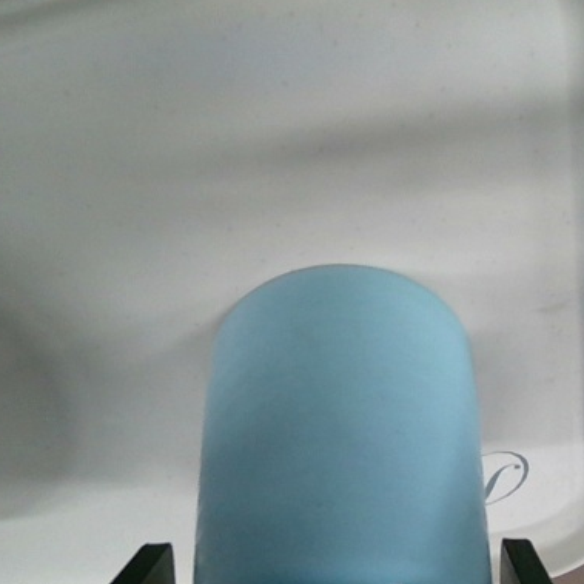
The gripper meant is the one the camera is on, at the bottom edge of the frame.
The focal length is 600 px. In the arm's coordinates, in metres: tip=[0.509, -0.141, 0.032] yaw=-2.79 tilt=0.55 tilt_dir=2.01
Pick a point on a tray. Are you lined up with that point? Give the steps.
Tray: pixel (142, 137)
Going straight down, the gripper lands at: (339, 445)
Error right in the image ≈ -0.040 m
Error up in the image ≈ 0.103 m
Image right, in the arm's axes = (cos(yaw), sin(yaw)) = (cos(-2.79), sin(-2.79)) = (-0.939, -0.344)
Image up, in the arm's axes = (-sin(yaw), cos(yaw)) = (0.344, -0.939)
Move = error right · image right + error up · image up = -0.040 · (-0.939, -0.344) + 0.103 · (0.344, -0.939) = (0.073, -0.083) m
Goal = tip + move = (0.509, -0.141) + (0.073, -0.083) = (0.582, -0.224) m
Length of the move = √(0.073² + (-0.083)²) = 0.111 m
Lined up (within 0.02 m)? 0.111 ≥ 0.02, so no
